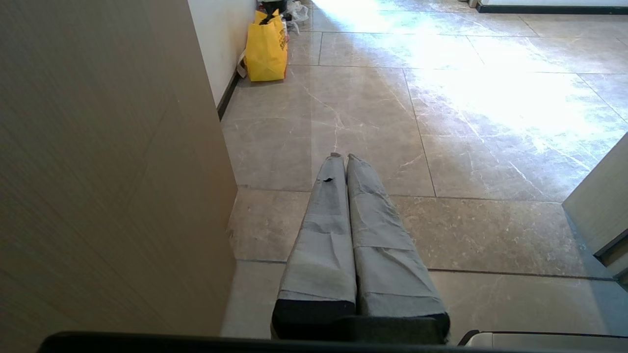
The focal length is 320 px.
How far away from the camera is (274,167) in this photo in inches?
42.65

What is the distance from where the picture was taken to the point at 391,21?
6.503 feet

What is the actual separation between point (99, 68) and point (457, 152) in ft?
3.603

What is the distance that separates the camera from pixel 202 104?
70.5 cm

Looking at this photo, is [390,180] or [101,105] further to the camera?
[390,180]

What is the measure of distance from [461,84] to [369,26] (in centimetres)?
75.7

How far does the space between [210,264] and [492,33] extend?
6.703ft

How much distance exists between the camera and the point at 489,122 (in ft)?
4.123

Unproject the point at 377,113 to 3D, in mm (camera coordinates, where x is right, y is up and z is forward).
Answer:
(260, 276, 1296)

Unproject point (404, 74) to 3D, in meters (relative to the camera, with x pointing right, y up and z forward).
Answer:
(0.440, 0.516, 1.524)

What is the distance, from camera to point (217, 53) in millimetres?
1248

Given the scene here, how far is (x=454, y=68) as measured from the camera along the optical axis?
156.1 centimetres

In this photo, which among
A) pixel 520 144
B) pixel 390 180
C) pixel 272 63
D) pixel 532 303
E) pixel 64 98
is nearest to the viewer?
pixel 64 98

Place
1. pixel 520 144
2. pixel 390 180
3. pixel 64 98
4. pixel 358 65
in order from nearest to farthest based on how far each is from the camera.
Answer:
pixel 64 98
pixel 390 180
pixel 520 144
pixel 358 65

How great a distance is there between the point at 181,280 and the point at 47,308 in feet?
0.837

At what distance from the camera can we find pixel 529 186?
3.353 ft

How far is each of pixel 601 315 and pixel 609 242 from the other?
184 millimetres

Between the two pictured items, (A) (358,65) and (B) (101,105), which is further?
(A) (358,65)

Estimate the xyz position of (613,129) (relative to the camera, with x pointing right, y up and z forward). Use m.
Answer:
(1.173, 0.206, 1.231)

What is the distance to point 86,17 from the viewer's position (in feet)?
0.998

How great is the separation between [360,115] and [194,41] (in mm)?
775

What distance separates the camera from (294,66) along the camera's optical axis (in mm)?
1574

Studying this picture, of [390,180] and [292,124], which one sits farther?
[292,124]
